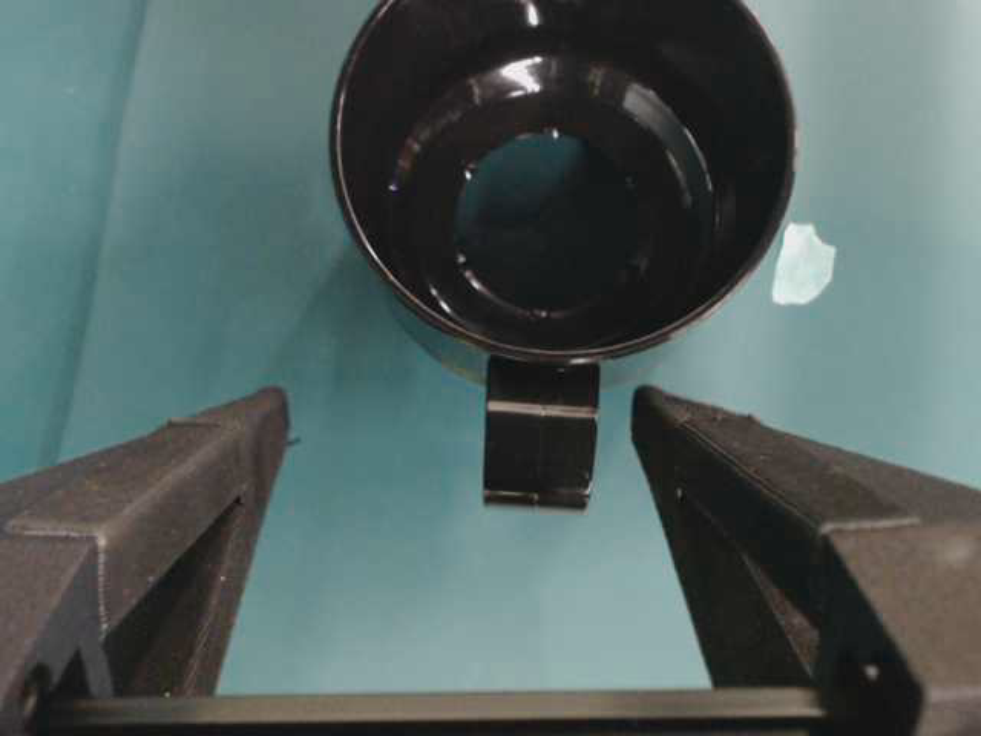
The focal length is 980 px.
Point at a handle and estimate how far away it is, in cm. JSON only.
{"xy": [538, 433], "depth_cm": 14.5}
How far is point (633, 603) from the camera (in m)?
0.200
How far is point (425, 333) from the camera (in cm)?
16.6
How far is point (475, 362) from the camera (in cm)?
16.1
